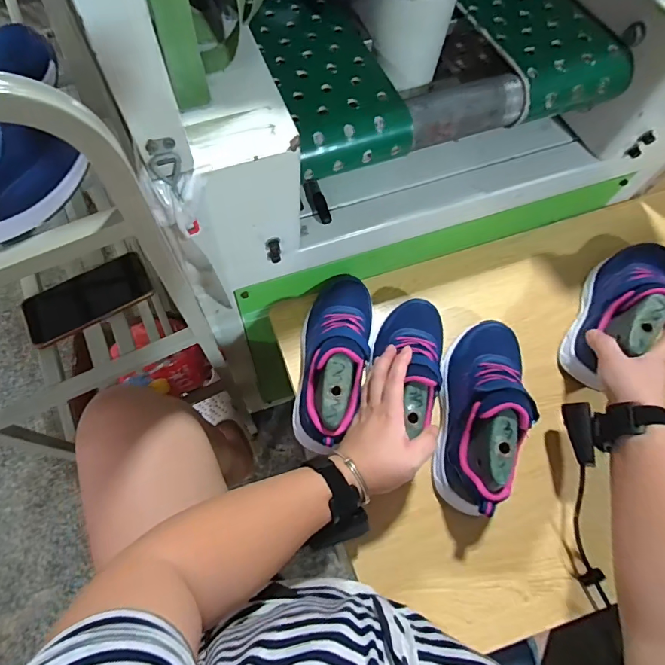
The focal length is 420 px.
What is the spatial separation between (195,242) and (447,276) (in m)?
0.445

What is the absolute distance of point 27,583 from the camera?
3.666 ft

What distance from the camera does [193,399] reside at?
830 millimetres

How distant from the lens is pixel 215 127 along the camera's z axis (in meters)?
0.376

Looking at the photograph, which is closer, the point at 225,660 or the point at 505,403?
the point at 225,660

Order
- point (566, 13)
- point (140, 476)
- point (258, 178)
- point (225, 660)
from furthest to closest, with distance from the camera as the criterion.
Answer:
point (566, 13)
point (140, 476)
point (258, 178)
point (225, 660)

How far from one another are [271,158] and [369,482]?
335 mm

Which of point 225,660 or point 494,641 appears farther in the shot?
point 494,641

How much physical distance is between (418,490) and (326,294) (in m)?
0.283

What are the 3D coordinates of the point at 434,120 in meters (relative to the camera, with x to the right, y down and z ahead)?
(0.108, -0.234, 0.474)

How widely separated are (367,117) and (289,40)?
6.50 inches

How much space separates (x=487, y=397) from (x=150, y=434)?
0.398 meters

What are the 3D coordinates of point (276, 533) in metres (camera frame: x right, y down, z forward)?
(-0.056, 0.187, 0.399)

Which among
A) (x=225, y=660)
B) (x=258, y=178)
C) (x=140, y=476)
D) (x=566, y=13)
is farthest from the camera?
(x=566, y=13)

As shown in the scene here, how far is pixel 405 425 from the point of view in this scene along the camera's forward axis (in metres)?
0.479

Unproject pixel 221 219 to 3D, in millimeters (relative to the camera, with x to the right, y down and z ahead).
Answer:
(-116, -116, 414)

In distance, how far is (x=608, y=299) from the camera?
627mm

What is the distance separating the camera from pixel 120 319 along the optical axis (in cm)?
50.9

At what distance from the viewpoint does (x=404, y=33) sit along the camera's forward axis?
0.508m

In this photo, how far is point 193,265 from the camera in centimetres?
46.0

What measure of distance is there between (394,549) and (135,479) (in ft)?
1.052

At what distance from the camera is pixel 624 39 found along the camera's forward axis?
52.5 cm

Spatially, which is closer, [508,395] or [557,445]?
[508,395]
